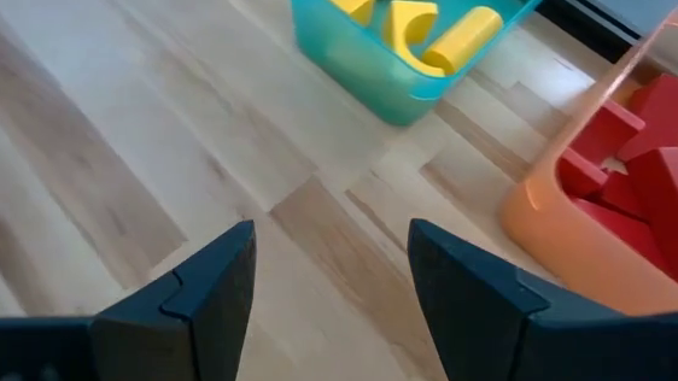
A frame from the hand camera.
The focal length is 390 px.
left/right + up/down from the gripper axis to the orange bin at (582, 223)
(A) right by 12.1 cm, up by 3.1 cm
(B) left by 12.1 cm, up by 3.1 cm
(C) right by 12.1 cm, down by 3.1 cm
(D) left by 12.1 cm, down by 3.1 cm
C

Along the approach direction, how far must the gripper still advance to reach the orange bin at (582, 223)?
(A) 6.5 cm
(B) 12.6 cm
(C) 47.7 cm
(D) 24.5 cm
A

